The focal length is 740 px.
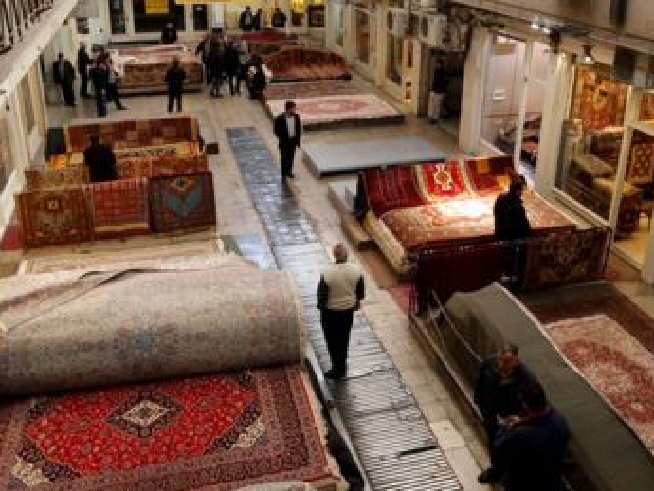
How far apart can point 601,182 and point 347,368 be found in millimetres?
5794

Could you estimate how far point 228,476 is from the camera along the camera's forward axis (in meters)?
5.94

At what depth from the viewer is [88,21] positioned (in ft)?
91.5

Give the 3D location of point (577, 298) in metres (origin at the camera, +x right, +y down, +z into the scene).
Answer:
(3.29, 0.70, 9.41)

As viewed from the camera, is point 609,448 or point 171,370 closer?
point 609,448

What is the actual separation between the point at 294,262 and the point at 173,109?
979 cm

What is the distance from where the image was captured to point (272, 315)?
23.6ft

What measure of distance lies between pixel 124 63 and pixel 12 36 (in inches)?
446

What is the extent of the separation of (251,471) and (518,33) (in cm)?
984

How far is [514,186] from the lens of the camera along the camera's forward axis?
9.32m

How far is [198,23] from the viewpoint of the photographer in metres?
30.9

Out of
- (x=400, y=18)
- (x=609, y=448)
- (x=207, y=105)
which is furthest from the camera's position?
(x=207, y=105)

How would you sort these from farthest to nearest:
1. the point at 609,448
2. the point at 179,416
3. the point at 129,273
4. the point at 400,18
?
1. the point at 400,18
2. the point at 129,273
3. the point at 179,416
4. the point at 609,448

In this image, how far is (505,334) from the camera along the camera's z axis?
23.4ft

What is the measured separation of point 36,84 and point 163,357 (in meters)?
11.3

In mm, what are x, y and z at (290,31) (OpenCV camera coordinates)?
(-1403, -8698, 30655)

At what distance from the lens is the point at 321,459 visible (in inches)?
240

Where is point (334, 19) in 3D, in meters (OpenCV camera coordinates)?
(0.31, -7.84, 26.09)

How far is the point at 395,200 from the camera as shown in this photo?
1166 cm

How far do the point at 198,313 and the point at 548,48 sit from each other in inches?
330

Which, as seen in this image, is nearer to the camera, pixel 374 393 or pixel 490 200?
pixel 374 393

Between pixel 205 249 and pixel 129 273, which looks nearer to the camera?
pixel 129 273

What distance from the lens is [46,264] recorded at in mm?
10024
